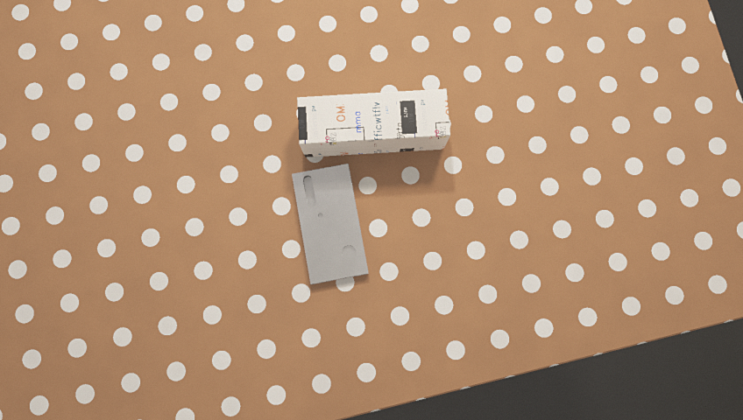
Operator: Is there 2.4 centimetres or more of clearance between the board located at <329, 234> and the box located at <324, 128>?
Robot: no
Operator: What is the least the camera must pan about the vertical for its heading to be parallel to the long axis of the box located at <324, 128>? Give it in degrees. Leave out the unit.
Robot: 86
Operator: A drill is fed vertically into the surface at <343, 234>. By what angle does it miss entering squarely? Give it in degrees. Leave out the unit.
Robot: 0
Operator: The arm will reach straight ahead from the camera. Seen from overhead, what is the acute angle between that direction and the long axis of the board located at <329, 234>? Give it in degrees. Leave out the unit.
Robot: 11
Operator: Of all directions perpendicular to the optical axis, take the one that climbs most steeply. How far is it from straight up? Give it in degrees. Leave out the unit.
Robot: 82
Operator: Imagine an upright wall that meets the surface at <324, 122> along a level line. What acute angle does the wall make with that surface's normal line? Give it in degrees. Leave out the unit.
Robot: 0
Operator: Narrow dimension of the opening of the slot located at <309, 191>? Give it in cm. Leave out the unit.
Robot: 1.0
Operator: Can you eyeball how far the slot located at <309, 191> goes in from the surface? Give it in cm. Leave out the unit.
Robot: 0.8
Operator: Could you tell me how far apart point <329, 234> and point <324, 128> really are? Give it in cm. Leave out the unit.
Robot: 12.2
